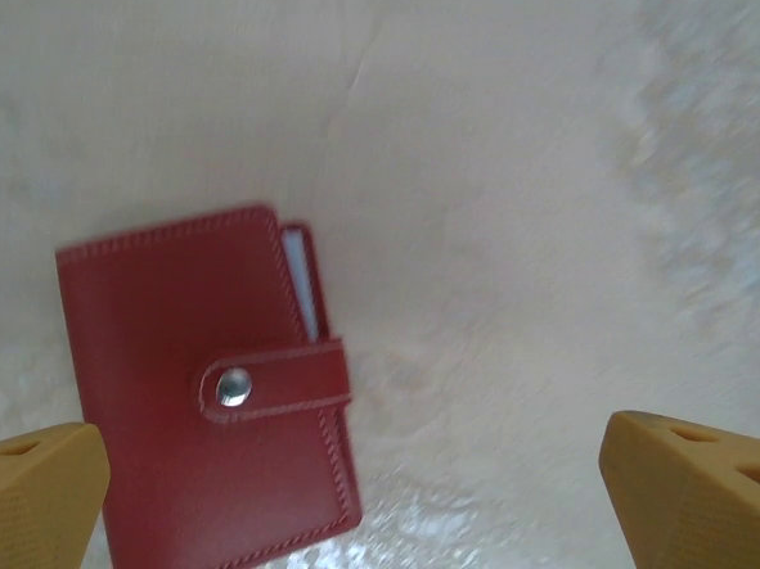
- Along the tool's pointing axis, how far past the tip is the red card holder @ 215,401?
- Around 4.1 centimetres forward.
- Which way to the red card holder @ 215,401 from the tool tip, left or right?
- Easy: left.
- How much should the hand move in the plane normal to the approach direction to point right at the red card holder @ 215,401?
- It's 3.8 centimetres left and 2.8 centimetres down.
